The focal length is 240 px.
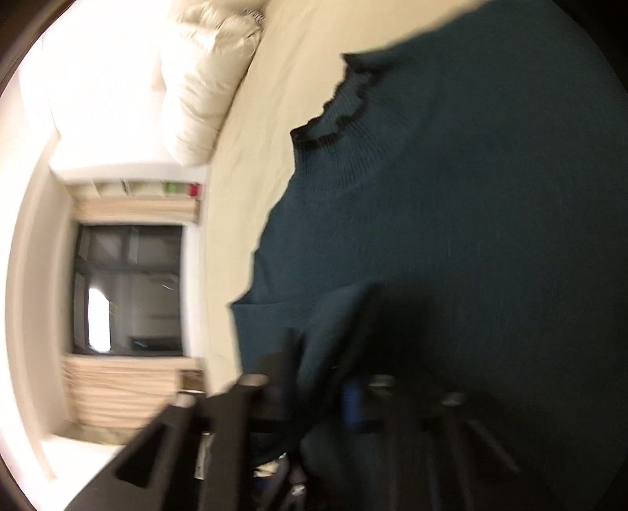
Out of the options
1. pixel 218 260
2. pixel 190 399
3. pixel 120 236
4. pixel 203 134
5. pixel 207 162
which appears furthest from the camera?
pixel 120 236

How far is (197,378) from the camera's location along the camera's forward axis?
1900 millimetres

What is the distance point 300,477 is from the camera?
0.414ft

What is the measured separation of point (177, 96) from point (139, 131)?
4.350 feet

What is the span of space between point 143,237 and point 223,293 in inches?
92.79

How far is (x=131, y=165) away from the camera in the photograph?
1481 millimetres

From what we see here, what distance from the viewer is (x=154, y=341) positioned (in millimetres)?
2021

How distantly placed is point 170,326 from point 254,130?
2.406 metres

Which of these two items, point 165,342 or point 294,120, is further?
point 165,342

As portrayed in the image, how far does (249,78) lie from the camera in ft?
1.795

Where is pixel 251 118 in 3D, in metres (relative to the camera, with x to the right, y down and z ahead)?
(-0.132, -0.314, 0.413)

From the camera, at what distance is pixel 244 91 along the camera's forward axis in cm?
57.4

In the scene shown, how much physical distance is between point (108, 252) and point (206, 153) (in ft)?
6.273

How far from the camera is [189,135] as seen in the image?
2.937 feet

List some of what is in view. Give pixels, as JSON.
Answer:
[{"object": "sleeve", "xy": [333, 333]}]

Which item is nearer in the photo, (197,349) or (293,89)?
(293,89)

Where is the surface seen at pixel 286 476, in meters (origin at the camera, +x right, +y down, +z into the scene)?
(-0.021, 0.151, 0.129)

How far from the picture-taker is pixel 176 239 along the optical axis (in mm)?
2323
